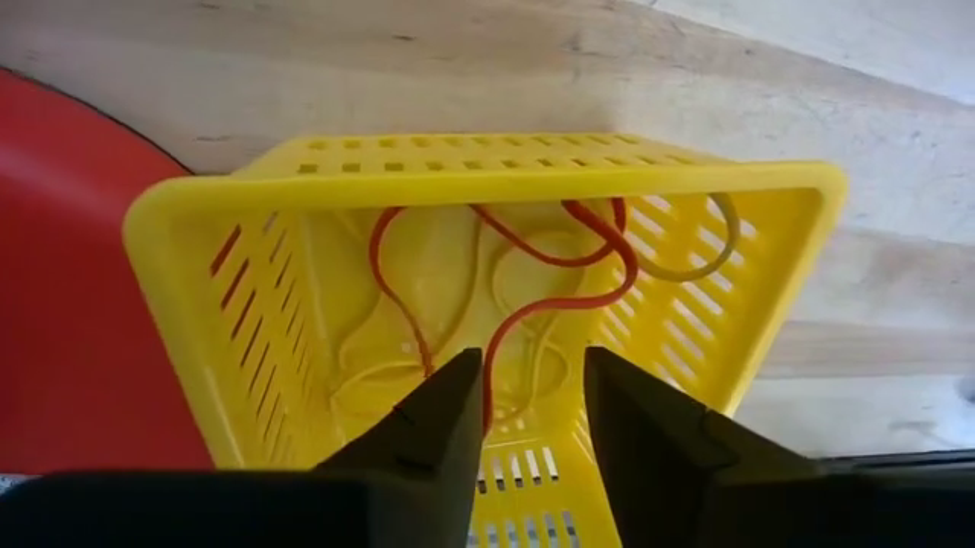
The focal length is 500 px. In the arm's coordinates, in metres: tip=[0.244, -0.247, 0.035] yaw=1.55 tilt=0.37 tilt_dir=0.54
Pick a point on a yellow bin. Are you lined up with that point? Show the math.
Yellow bin: at (290, 340)
Spot straight below the gripper: (496, 255)
Offset right in the picture ≈ -0.055 m
Offset up in the picture ≈ -0.002 m
Picture right, in the arm's axes = (cos(yaw), sin(yaw)) = (cos(1.55), sin(1.55)) = (0.021, 1.000)
Picture up, in the arm's axes = (-sin(yaw), cos(yaw)) = (-1.000, 0.021)
Move = offset right × picture right + offset up × picture up = -0.055 × (0.021, 1.000) + (-0.002) × (-1.000, 0.021) = (0.001, -0.055) m
New position = tip + move = (0.244, -0.247) + (0.001, -0.055) = (0.245, -0.302) m
Distance to move = √(0.001² + (-0.055)²) = 0.055 m
Lined up (within 0.02 m)? 0.055 ≥ 0.02, so no
